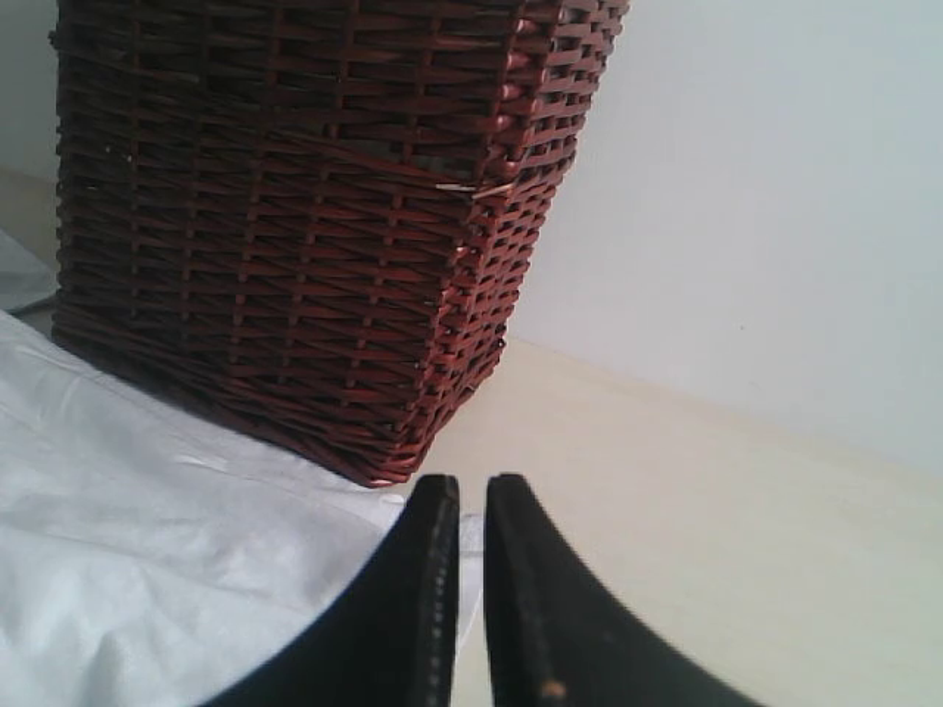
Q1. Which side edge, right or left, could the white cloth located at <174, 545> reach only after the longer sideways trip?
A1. Right

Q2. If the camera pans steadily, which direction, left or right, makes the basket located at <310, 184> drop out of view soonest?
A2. Right

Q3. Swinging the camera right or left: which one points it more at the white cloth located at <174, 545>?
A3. Left

